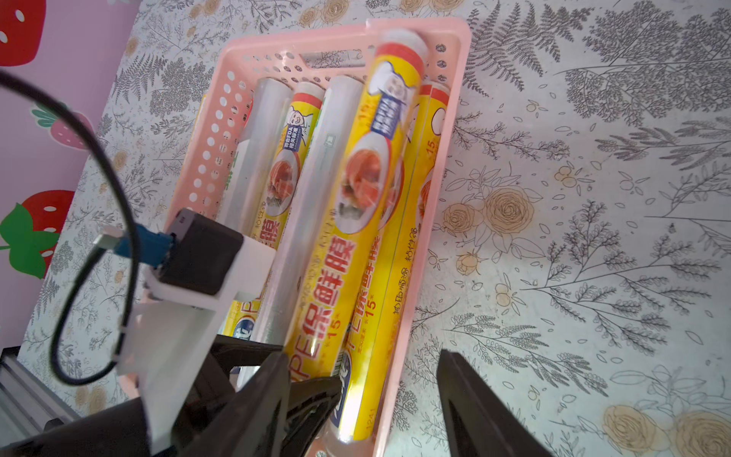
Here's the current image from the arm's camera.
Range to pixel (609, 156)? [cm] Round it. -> Around 21 cm.
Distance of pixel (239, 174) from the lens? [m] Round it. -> It's 0.28 m away.
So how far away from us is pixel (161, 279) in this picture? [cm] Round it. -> It's 11 cm away.
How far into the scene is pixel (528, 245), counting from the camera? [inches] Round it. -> It's roughly 9 in from the lens.
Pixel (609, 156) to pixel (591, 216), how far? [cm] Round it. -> ~5 cm
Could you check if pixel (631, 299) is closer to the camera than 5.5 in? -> No.
